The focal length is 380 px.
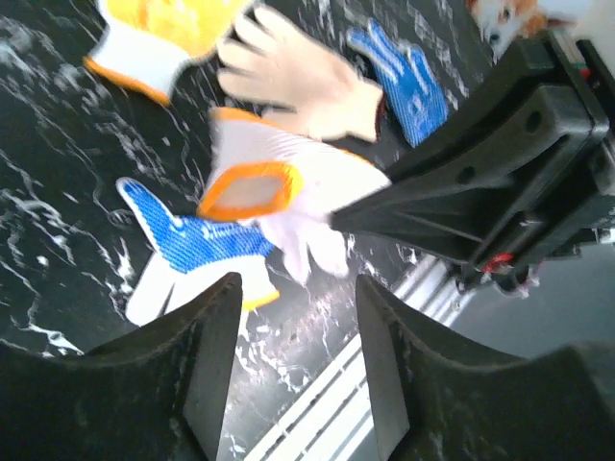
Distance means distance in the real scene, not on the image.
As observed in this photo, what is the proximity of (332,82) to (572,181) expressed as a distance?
1.168ft

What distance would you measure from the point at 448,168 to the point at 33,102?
0.359 meters

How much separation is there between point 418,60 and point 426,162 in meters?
0.424

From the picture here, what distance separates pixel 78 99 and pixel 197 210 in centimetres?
15.0

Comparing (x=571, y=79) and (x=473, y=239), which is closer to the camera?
(x=571, y=79)

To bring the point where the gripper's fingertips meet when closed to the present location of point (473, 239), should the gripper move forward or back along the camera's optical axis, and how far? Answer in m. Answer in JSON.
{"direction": "forward", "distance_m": 0.050}

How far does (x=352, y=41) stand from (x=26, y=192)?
40.4cm

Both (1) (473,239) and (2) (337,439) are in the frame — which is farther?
(2) (337,439)

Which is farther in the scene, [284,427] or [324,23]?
[324,23]

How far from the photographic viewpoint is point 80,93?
13.81 inches

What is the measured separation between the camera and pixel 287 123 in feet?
1.415

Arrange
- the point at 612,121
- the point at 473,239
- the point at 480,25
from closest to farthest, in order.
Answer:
the point at 612,121, the point at 473,239, the point at 480,25

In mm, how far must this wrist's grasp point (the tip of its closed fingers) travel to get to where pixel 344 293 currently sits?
298

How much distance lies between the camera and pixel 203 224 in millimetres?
362

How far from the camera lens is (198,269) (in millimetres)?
359

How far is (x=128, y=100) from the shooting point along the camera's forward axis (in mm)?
368

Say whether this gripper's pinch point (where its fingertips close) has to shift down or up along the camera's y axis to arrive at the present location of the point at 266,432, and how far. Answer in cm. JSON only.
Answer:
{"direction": "down", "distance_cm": 18.3}

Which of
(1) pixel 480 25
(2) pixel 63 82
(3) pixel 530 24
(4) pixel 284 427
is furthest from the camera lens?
(1) pixel 480 25

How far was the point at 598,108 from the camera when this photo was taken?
128 millimetres

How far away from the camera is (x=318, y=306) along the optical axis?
1.386ft

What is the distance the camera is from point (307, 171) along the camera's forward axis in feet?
0.637

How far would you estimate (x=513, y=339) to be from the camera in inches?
21.24

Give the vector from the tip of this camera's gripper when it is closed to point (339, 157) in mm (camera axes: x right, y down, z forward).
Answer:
(20, -56, 36)

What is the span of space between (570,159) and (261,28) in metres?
0.397

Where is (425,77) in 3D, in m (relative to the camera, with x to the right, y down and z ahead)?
(0.178, -0.223, 0.533)

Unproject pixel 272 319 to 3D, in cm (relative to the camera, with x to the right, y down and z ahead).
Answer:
(-2.9, 9.0, 39.8)

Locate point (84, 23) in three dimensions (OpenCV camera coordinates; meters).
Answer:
(-0.209, -0.204, 0.361)
